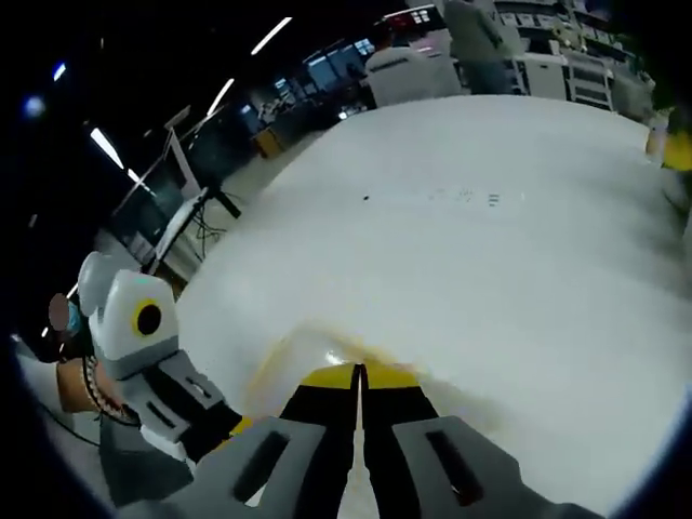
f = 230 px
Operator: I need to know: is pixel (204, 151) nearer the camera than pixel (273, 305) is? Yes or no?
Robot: No.
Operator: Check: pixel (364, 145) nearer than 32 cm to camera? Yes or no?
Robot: No.
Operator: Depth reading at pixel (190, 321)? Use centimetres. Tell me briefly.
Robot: Maybe 43.7 cm.
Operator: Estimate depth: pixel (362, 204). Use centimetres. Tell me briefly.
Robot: About 38.5 cm from the camera.
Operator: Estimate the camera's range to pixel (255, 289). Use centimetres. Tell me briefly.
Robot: 37.8 cm or so.
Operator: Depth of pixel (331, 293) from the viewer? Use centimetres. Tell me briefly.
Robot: Maybe 29.1 cm.
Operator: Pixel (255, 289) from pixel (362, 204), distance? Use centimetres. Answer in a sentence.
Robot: They're about 23.9 cm apart.
